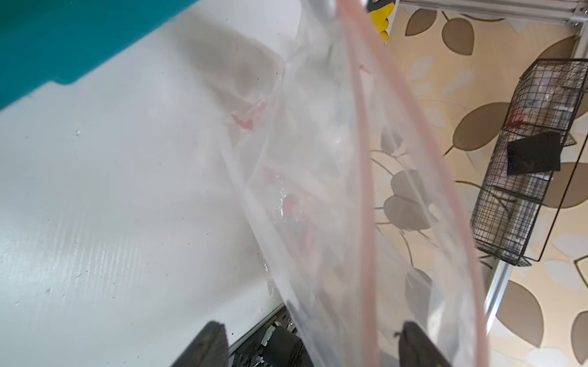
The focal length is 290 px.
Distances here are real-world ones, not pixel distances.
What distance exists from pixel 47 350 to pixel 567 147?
0.88 metres

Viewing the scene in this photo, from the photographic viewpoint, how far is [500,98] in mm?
652

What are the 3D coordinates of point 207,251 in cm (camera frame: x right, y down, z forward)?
(-9.6, 7.2, 33.8)

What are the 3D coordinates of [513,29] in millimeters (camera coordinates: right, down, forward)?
(519, -342, 637)

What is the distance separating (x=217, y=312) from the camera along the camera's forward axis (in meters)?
0.40

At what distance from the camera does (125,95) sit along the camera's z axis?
203 mm

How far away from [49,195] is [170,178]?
0.280ft

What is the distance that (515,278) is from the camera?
645 mm

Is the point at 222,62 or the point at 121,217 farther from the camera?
the point at 222,62

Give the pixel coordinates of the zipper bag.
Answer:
[303,183]

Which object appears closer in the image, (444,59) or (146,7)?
(146,7)

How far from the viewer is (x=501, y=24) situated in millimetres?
646

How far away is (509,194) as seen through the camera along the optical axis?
0.60m

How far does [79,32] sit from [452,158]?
0.77 metres

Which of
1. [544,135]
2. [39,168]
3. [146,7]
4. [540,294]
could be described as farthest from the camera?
[540,294]

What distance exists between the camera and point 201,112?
0.26 metres

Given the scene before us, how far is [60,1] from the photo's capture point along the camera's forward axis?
75 mm

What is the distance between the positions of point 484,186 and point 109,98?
66.5 centimetres
